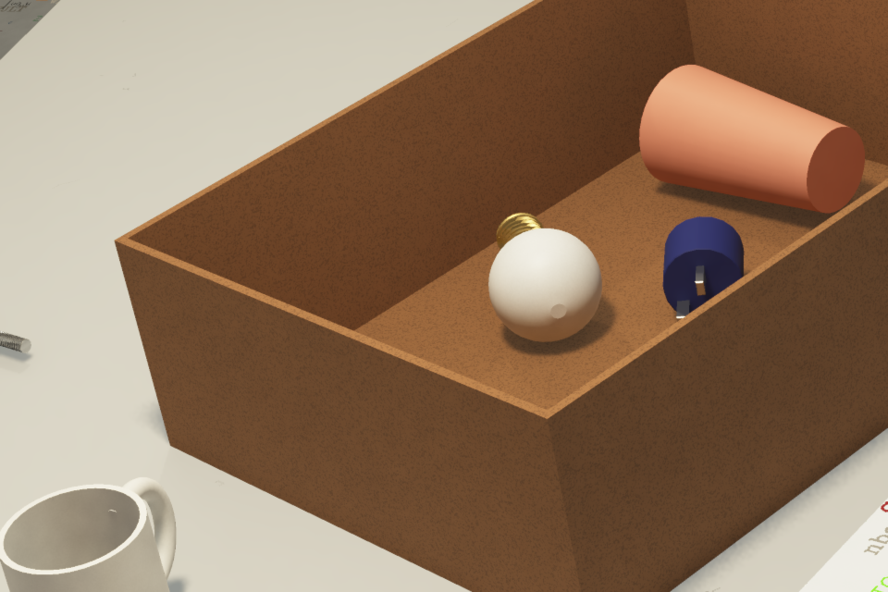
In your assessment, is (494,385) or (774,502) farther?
(494,385)

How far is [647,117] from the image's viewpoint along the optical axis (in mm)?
1551

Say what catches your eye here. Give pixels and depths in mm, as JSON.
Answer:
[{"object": "plug", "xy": [700, 263], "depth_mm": 1441}, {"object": "mug", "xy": [88, 537], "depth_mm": 1291}]

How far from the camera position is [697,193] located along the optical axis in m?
1.575

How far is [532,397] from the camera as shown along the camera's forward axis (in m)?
1.426

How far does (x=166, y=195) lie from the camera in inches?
66.78

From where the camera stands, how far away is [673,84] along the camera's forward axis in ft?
5.086

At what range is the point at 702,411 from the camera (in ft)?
4.116

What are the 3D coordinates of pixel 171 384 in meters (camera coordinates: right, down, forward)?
(-0.134, 0.043, 1.421)

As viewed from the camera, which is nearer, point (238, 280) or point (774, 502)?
point (774, 502)

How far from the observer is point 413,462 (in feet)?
4.213

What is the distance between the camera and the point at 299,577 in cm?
133.3

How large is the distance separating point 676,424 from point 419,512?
5.18 inches

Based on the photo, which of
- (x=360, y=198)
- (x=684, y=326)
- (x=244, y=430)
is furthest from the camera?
(x=360, y=198)

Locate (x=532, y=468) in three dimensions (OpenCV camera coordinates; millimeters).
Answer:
(37, 72, 1213)

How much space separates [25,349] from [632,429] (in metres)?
0.446

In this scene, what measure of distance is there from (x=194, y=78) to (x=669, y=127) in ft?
1.329

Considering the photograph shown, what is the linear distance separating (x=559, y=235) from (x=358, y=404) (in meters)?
0.197
